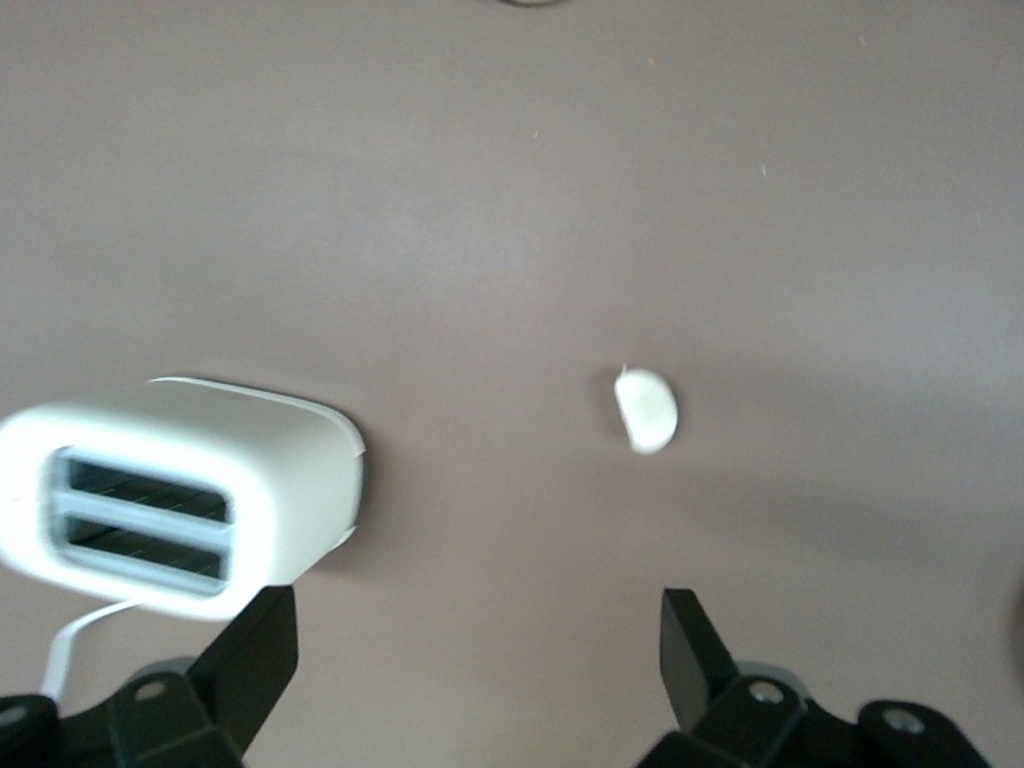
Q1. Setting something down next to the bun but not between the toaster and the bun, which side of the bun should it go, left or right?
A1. Right.

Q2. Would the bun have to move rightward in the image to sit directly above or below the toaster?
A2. No.

